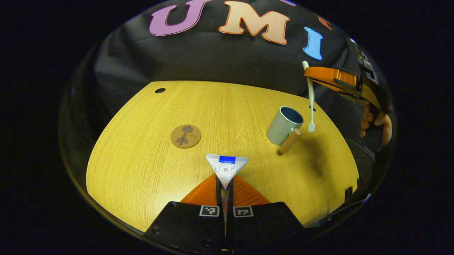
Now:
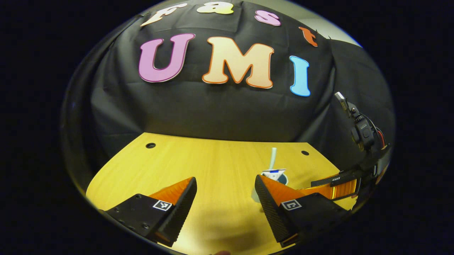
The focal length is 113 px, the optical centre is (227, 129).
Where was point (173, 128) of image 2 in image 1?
[186, 74]
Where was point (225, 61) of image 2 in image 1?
[241, 18]
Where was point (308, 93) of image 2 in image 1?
[320, 58]
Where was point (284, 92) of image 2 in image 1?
[297, 51]
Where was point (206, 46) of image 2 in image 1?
[223, 6]
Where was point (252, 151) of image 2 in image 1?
[262, 97]
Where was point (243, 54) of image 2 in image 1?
[260, 15]
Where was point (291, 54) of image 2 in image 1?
[305, 26]
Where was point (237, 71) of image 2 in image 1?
[253, 27]
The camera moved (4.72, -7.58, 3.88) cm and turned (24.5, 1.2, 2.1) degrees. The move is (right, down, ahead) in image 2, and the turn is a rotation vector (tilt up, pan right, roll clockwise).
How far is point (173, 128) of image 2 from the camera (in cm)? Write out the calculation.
Same point in image 1: (186, 74)
Lens distortion: too large to triangulate
Depth ≈ 54.4 cm
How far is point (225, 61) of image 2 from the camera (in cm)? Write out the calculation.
Same point in image 1: (241, 18)
Lens distortion: too large to triangulate
Depth ≈ 42.2 cm
